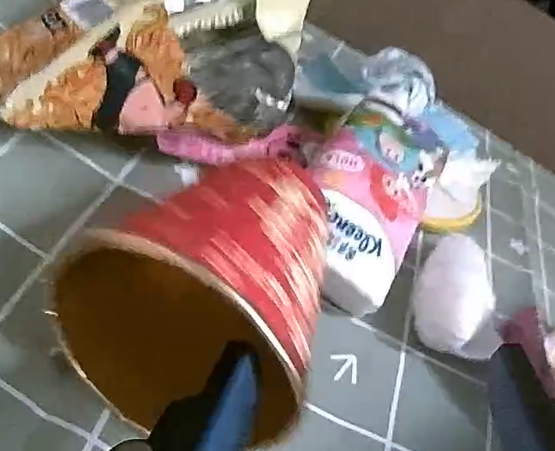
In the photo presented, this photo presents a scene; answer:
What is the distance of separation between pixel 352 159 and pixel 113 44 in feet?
0.358

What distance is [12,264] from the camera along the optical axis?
0.536 feet

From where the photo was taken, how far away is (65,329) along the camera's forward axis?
12.6 centimetres

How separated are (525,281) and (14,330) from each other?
0.270m

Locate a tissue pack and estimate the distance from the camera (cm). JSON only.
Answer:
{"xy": [362, 234], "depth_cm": 20.5}

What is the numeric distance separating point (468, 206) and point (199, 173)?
15.5cm

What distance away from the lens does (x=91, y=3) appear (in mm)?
217

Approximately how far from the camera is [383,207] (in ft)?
0.704

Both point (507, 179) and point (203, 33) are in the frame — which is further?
point (507, 179)

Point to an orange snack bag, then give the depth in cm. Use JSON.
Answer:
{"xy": [114, 72], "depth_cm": 17.9}

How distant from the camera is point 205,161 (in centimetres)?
22.4

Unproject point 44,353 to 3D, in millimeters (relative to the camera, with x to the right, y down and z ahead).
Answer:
(-74, 39, 149)

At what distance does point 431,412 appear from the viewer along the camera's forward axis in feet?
0.640

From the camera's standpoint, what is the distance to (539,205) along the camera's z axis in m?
0.361

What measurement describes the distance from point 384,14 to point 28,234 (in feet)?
1.057

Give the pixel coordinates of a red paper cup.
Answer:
[209, 269]

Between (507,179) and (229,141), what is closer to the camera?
(229,141)

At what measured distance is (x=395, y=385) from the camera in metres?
0.198

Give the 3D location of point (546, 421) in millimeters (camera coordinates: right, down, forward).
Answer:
(44, 34, 76)

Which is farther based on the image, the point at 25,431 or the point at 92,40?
the point at 92,40
